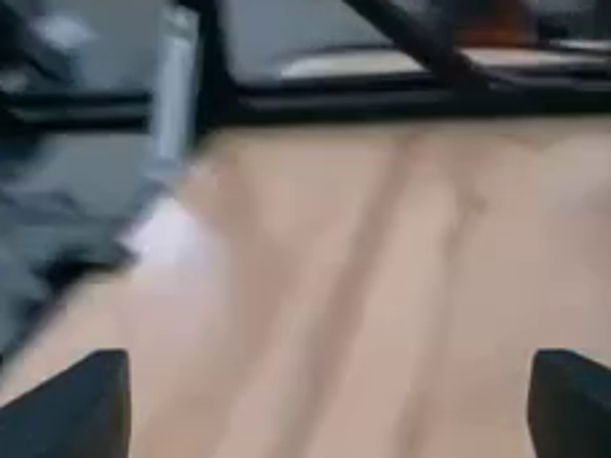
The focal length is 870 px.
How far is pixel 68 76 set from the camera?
86.3cm

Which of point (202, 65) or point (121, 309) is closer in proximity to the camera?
point (121, 309)

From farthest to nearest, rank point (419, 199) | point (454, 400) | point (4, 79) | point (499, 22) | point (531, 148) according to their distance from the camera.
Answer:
point (4, 79), point (531, 148), point (419, 199), point (454, 400), point (499, 22)

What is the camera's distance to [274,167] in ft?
2.200

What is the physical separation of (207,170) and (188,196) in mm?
49

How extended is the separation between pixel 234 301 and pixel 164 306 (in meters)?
0.043

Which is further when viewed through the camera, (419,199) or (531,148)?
(531,148)

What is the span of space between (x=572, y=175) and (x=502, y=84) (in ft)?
0.427

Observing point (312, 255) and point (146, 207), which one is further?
point (146, 207)

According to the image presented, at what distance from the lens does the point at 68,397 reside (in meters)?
0.086

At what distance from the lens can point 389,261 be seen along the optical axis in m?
0.519

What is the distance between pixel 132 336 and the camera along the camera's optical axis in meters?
0.484

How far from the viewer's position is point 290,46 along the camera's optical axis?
85.0 cm

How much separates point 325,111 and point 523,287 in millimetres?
300

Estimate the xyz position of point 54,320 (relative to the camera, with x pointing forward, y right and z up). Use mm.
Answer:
(510, -151, -55)

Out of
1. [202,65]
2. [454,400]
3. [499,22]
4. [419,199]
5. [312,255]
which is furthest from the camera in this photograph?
[202,65]

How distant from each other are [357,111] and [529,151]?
0.153m

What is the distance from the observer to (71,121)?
0.801m

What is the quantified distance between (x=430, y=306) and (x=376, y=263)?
5.8 centimetres

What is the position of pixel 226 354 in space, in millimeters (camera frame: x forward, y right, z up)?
(456, -42, -66)

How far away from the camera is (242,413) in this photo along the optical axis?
41.1 centimetres

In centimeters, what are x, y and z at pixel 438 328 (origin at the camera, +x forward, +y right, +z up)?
(45.4, 6.7, -5.1)

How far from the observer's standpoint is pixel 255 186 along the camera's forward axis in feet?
2.115
